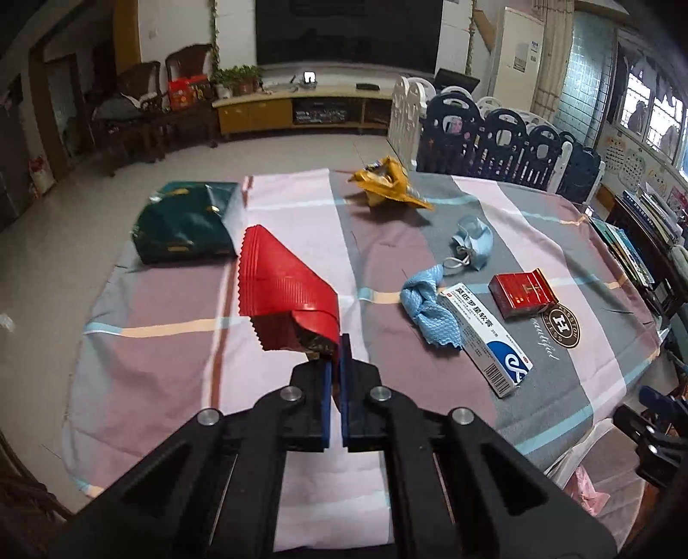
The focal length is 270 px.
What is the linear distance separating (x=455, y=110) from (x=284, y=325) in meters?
1.540

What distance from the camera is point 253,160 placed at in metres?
1.678

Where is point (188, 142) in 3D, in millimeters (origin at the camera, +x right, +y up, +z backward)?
(-1401, 1301, -2052)

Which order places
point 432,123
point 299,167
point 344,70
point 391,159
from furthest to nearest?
point 344,70, point 299,167, point 432,123, point 391,159

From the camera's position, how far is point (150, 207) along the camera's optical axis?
285mm

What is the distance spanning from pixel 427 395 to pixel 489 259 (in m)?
0.236

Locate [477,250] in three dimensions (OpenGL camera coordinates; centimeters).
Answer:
(19.1, 3.5, -31.3)

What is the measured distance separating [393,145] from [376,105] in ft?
1.406

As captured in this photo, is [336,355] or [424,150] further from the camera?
[424,150]

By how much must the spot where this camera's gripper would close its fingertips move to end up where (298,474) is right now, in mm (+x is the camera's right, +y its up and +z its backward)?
(-27, -117, -29)

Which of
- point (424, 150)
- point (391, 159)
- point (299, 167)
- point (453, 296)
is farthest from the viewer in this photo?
point (299, 167)

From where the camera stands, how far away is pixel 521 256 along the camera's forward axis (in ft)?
1.145

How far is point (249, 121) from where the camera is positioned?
1.802 meters

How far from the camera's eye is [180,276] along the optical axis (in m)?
0.301

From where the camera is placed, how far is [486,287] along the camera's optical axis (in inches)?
12.03

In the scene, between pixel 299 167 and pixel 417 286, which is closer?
pixel 417 286

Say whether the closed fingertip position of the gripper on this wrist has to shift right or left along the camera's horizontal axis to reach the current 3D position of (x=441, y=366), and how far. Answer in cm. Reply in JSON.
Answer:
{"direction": "right", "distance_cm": 10.6}

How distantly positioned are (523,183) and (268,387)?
1.986 meters

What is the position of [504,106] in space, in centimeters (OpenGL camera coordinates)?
(162.5, 161.2, -171.8)

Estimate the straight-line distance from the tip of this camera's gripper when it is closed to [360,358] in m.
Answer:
0.117

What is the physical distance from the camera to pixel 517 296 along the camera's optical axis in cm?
26.8

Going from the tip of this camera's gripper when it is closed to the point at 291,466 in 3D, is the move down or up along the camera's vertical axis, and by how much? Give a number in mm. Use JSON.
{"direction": "down", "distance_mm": 112}

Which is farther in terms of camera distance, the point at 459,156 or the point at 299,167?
the point at 299,167

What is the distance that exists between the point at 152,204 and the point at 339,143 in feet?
6.136

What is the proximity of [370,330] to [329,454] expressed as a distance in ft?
0.419

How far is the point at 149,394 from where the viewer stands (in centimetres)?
19.5

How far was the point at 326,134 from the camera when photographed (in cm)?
201.8
